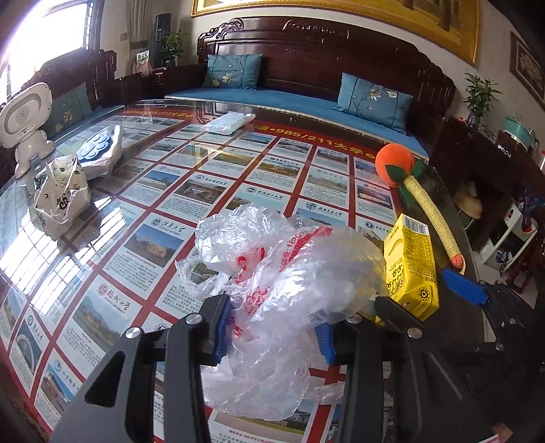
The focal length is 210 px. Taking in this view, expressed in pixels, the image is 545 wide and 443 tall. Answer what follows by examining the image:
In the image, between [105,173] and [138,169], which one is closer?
[105,173]

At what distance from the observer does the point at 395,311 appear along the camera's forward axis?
0.251 feet

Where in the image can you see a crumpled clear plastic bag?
[292, 272]

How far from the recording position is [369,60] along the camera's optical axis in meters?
0.970

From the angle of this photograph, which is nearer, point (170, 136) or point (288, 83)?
point (170, 136)

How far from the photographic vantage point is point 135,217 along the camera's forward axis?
0.219 meters

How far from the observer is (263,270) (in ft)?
0.314

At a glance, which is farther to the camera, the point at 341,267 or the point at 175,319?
the point at 175,319

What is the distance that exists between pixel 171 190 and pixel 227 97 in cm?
108.7

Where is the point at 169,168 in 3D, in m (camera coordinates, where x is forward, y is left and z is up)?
(0.304, 0.171, 0.097)

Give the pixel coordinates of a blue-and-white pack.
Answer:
[98, 149]

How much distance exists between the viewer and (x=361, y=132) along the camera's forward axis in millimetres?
853

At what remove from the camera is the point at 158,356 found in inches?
2.43

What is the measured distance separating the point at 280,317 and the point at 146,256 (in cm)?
16.9

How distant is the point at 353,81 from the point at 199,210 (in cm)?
138.3

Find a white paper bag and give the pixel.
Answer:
(59,198)

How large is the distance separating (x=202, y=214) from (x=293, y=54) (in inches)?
61.64

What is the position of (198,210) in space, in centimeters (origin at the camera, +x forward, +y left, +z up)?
(24.1, 9.0, 2.1)

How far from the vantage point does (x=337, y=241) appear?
85mm

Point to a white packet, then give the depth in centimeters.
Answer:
[228, 122], 42.5 centimeters

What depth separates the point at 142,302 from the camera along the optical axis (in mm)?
150
